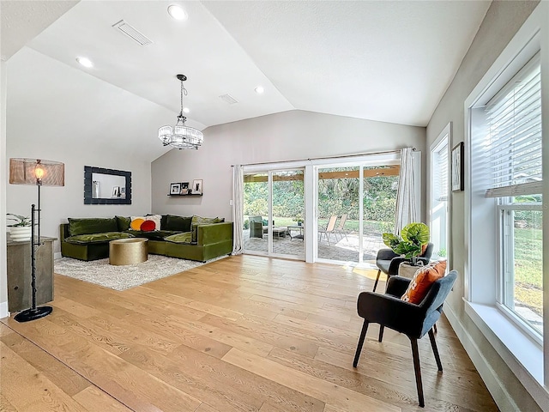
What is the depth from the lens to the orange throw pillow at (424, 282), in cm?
152.2
